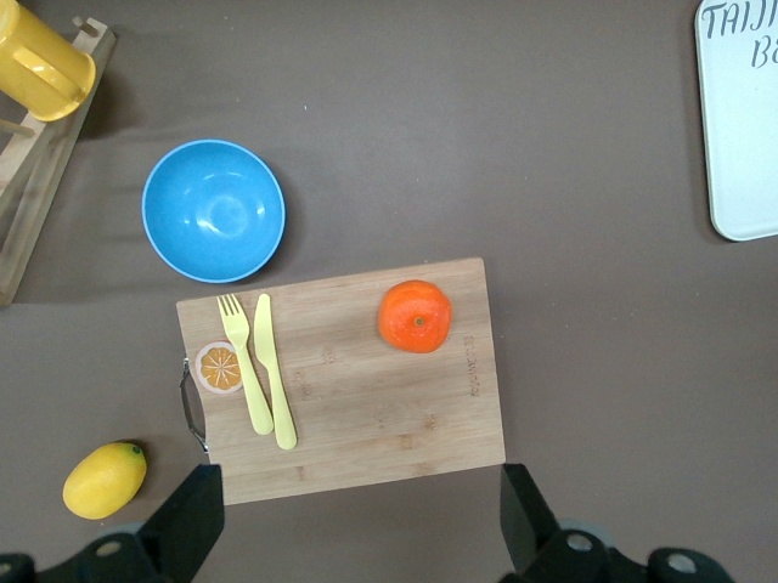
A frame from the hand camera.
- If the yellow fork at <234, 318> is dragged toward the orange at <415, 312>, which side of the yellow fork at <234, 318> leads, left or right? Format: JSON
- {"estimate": "right"}
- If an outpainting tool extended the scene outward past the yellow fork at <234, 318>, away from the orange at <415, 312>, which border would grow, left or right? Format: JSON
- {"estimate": "left"}
